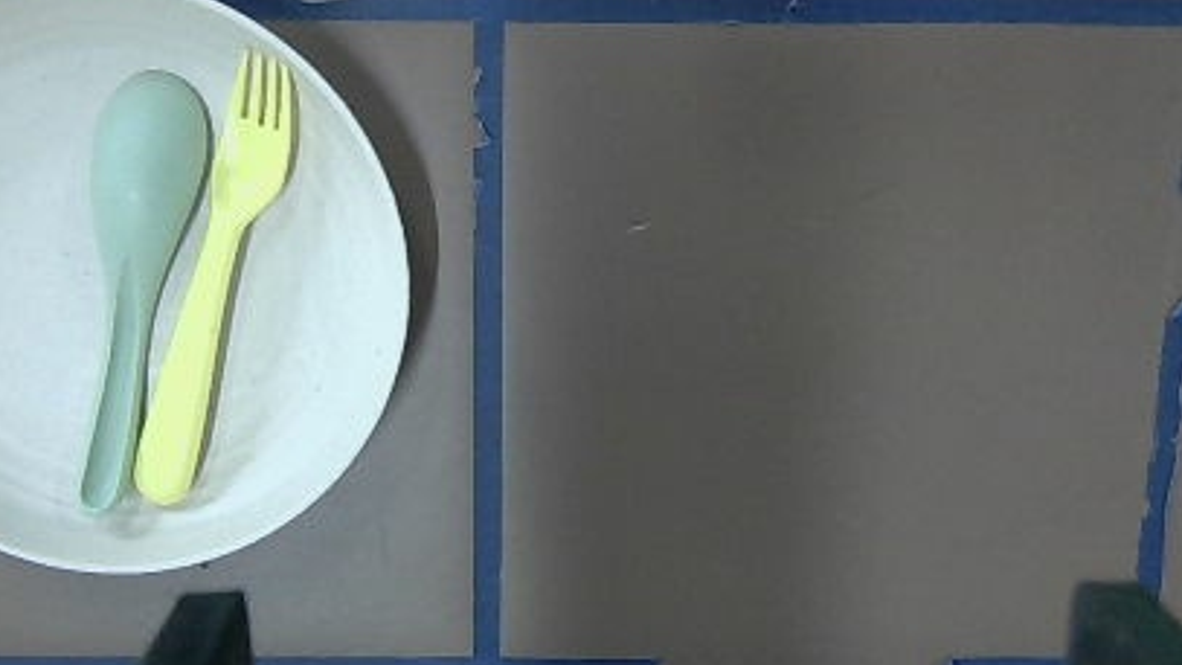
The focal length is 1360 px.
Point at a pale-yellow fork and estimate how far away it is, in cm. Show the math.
Pixel: (219, 315)
Edge pixels: (165, 503), (279, 58)
Apparent size = √((279 - 165)² + (503 - 58)²) = 459 px
Actual size ≈ 15.5 cm
Distance = focal length × actual size / apparent size = 1360 × 15.5 / 459 = 45.9 cm
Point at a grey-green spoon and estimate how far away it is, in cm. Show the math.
Pixel: (132, 259)
Edge pixels: (113, 506), (161, 70)
Apparent size = √((161 - 113)² + (506 - 70)²) = 439 px
Actual size ≈ 14.8 cm
Distance = focal length × actual size / apparent size = 1360 × 14.8 / 439 = 45.8 cm
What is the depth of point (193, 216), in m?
0.459
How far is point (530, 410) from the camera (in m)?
0.473
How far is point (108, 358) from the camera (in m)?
0.461
